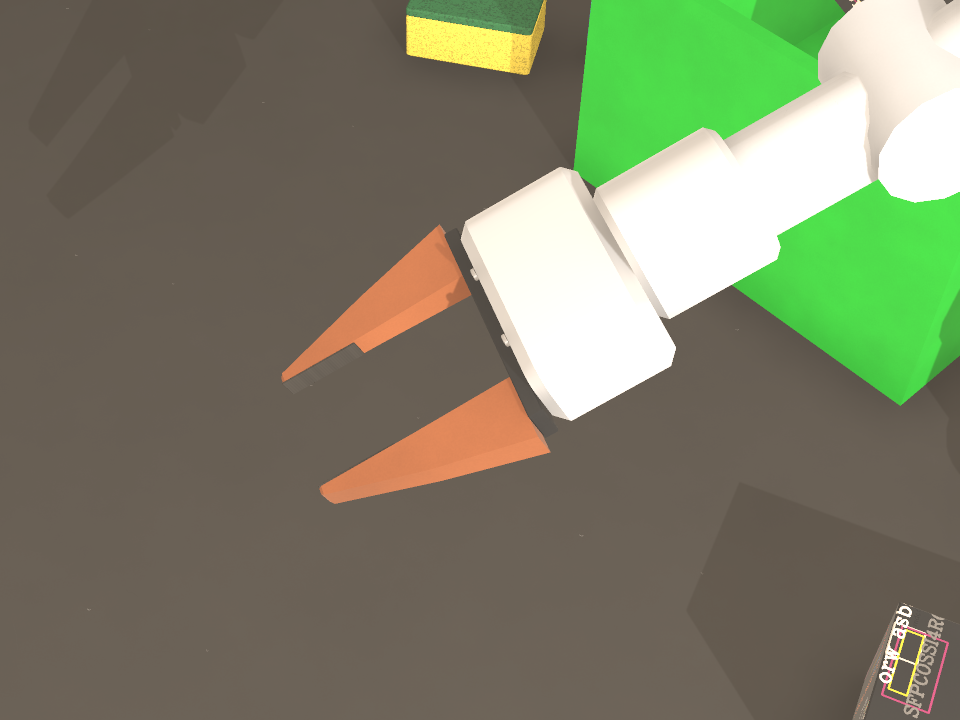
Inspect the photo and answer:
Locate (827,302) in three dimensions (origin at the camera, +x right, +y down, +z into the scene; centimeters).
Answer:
(19.6, -3.2, 84.4)

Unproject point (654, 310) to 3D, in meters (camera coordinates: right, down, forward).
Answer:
(0.062, -0.018, 0.531)

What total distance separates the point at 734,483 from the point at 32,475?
0.373m

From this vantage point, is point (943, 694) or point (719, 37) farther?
point (719, 37)

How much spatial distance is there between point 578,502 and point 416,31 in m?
0.388

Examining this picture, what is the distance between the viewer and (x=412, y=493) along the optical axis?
31.14 inches

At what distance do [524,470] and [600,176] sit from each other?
0.757ft

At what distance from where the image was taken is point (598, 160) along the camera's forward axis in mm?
937

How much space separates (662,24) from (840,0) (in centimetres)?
13.1

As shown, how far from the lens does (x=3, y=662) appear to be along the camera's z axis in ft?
2.353

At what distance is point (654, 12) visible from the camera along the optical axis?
0.830 meters

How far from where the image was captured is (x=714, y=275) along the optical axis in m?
0.543

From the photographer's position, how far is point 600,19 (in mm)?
867

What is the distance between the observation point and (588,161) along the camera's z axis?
3.103ft

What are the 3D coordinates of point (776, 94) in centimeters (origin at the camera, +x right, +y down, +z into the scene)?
(15.7, -14.0, 79.1)

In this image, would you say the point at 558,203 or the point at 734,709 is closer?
the point at 558,203

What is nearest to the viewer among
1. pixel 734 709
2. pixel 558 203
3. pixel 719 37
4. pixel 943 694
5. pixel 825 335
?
pixel 558 203

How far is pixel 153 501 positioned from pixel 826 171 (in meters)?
0.410

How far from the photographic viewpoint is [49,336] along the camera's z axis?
855 millimetres

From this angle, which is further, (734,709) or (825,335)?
(825,335)

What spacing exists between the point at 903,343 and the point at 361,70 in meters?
0.421

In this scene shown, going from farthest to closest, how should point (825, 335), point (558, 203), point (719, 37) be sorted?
point (825, 335), point (719, 37), point (558, 203)

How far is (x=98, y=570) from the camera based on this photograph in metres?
0.753
